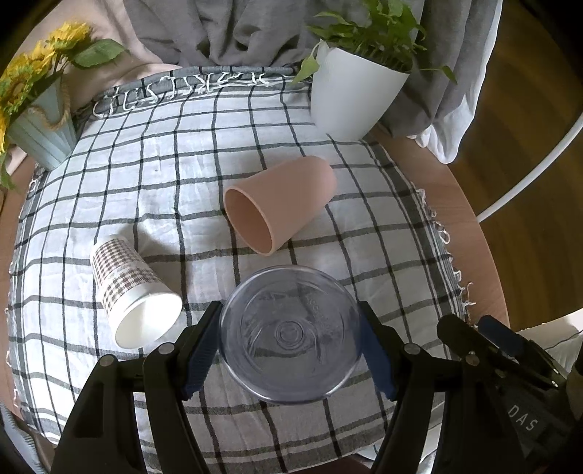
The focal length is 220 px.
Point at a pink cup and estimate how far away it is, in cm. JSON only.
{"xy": [268, 206], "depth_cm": 17.9}
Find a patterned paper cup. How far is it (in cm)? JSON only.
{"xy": [144, 295], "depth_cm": 13.7}
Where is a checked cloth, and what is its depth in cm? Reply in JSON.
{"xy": [163, 143], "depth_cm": 27.7}
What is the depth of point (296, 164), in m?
0.217
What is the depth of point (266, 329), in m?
0.096
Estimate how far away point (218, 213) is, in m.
0.246
